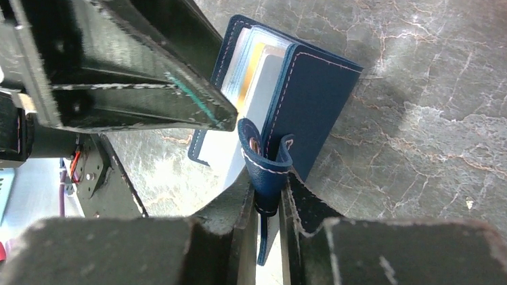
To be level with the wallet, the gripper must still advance 1.0 centimetres.
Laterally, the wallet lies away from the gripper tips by 0.8 centimetres to the right.
